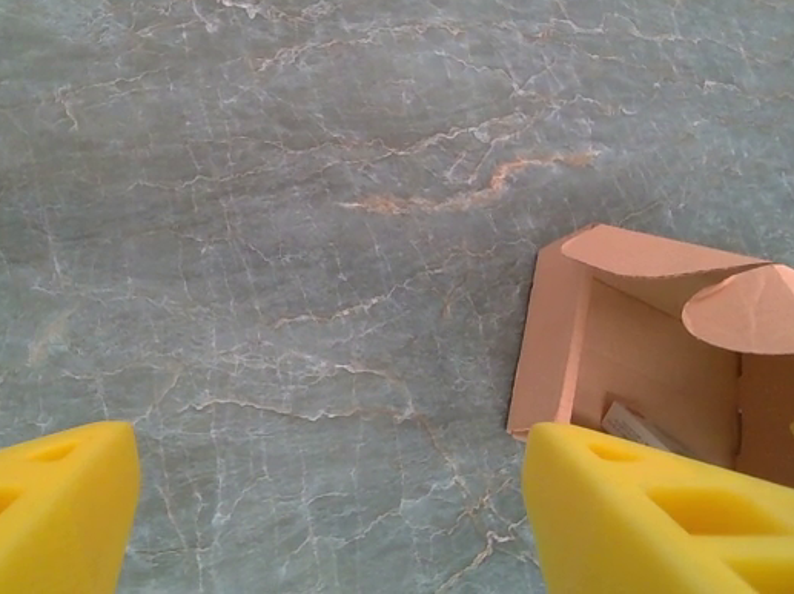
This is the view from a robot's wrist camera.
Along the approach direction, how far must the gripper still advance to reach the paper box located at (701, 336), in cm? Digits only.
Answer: 10.1
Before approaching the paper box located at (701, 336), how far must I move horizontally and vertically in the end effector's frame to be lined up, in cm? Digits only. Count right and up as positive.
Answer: [12.7, -5.1]
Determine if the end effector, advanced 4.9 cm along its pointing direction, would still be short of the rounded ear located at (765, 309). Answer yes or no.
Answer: Yes
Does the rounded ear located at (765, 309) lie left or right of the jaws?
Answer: right
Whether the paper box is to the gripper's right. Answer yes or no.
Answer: Yes
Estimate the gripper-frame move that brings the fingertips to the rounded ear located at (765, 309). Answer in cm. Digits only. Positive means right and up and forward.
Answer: [13.9, -3.5, 9.4]
